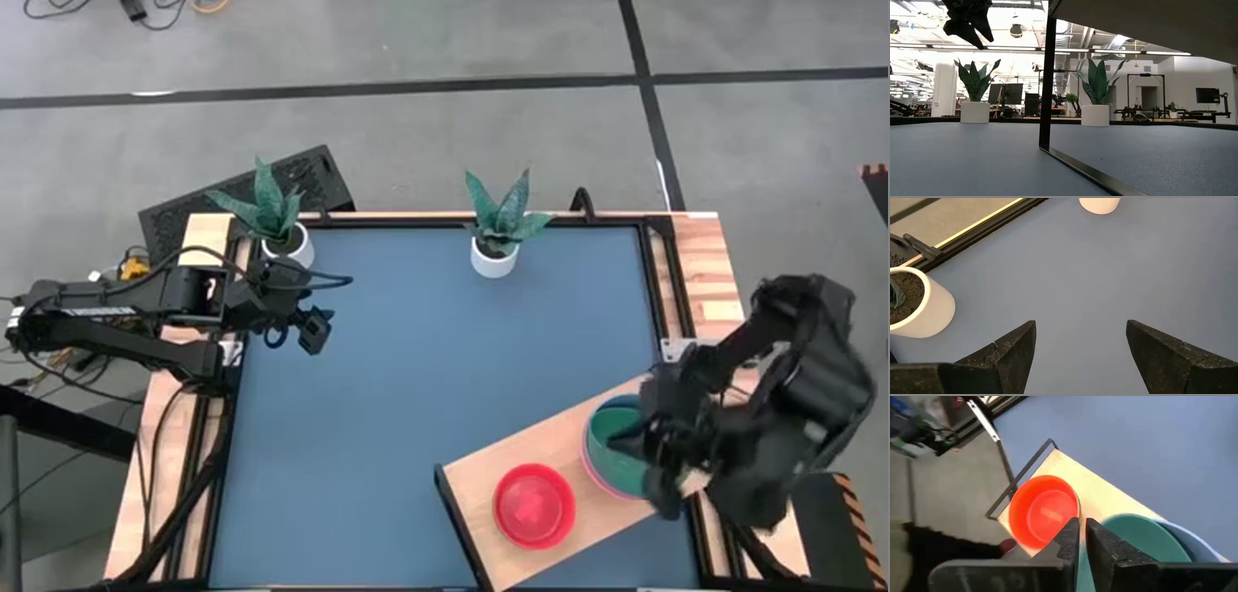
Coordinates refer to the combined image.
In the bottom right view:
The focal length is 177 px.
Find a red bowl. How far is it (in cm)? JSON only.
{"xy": [1043, 512], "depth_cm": 31.2}
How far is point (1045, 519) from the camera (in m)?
0.31
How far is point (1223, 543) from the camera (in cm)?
35.5
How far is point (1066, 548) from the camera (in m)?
0.07
